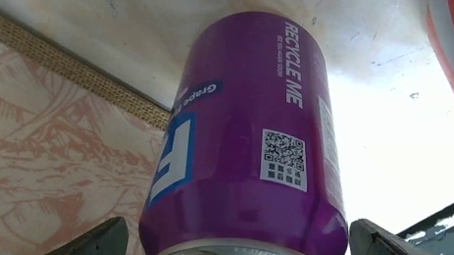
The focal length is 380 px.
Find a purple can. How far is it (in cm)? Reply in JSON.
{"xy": [246, 160], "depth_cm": 10.9}
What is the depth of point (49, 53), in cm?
18.2
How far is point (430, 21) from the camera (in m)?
0.14
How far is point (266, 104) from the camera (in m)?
0.12
